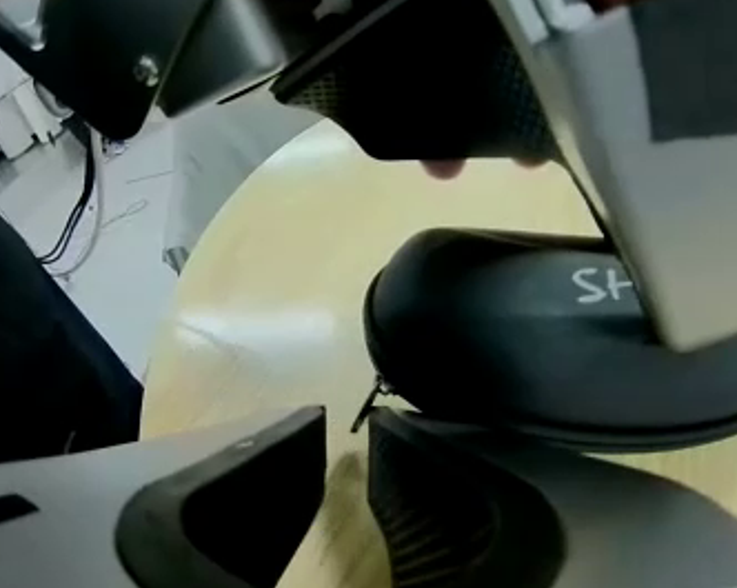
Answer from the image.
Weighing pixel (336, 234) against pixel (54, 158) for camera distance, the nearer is pixel (336, 234).
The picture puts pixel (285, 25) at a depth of 9 cm.
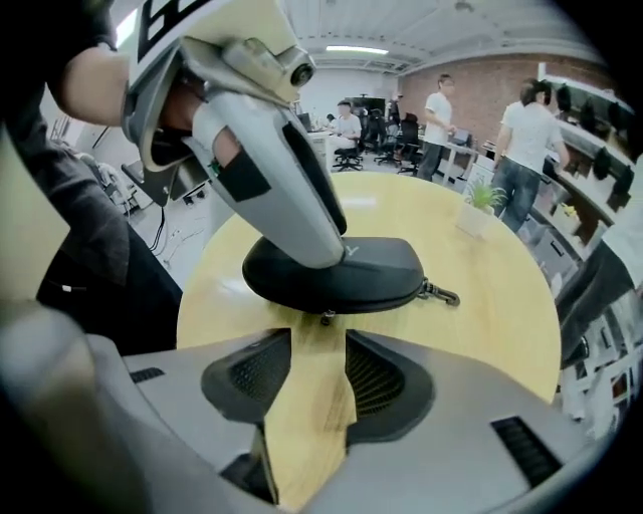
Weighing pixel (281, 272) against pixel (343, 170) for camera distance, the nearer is pixel (281, 272).
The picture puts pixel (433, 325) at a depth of 12 cm.
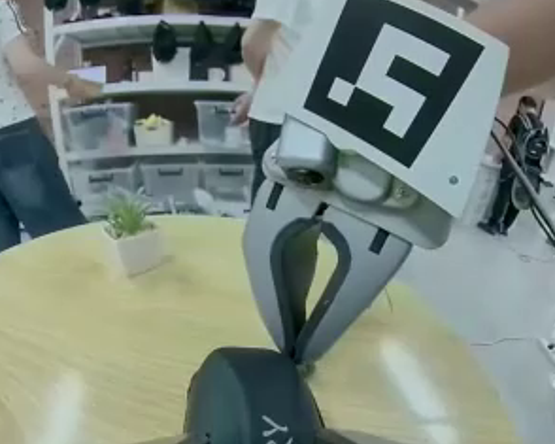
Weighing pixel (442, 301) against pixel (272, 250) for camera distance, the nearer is pixel (272, 250).
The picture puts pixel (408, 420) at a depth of 15 cm.
